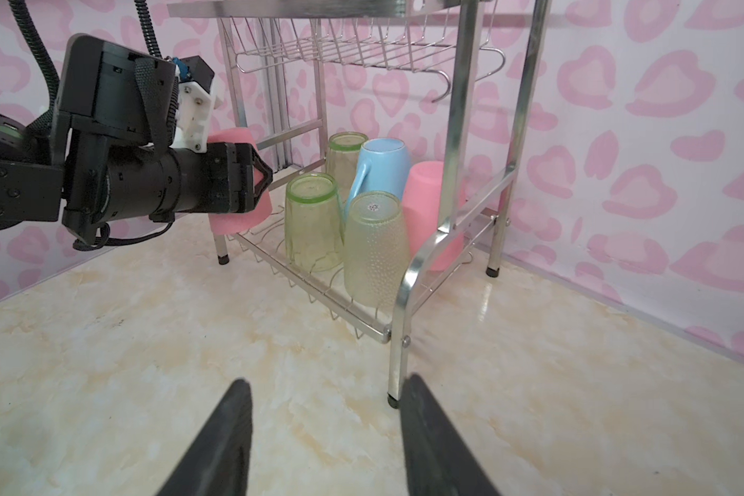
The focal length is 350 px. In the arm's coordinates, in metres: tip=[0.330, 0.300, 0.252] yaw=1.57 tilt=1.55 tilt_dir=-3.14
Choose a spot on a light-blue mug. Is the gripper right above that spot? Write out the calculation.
Light-blue mug: pixel (383, 162)
Spot straight below the gripper: below the image
Offset right in the image ≈ 0.075 m
Offset up in the image ≈ 0.353 m
Image right, in the arm's axes = (cos(yaw), sin(yaw)) = (cos(1.57), sin(1.57)) = (0.001, 1.000)
Image up, in the arm's axes = (-sin(yaw), cos(yaw)) = (-1.000, 0.001)
Move = offset right · image right + offset up · image up = 0.075 · (0.001, 1.000) + 0.353 · (-1.000, 0.001) = (-0.353, 0.075) m
Goal = tip + move = (0.330, 0.300) + (-0.353, 0.075) = (-0.023, 0.375) m
Distance to move = √((-0.353)² + 0.075²) = 0.361 m
Lined up (within 0.02 m)? 0.361 ≥ 0.02, so no
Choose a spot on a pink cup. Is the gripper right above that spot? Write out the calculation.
Pink cup: pixel (422, 197)
Spot straight below the gripper: below the image
Offset right in the image ≈ 0.105 m
Offset up in the image ≈ 0.280 m
Image right, in the arm's axes = (cos(yaw), sin(yaw)) = (cos(1.57), sin(1.57)) = (0.001, 1.000)
Image up, in the arm's axes = (-sin(yaw), cos(yaw)) = (-1.000, 0.001)
Move = offset right · image right + offset up · image up = 0.105 · (0.001, 1.000) + 0.280 · (-1.000, 0.001) = (-0.280, 0.105) m
Goal = tip + move = (0.330, 0.300) + (-0.280, 0.105) = (0.050, 0.405) m
Distance to move = √((-0.280)² + 0.105²) = 0.299 m
Lined up (within 0.02 m)? 0.299 ≥ 0.02, so no
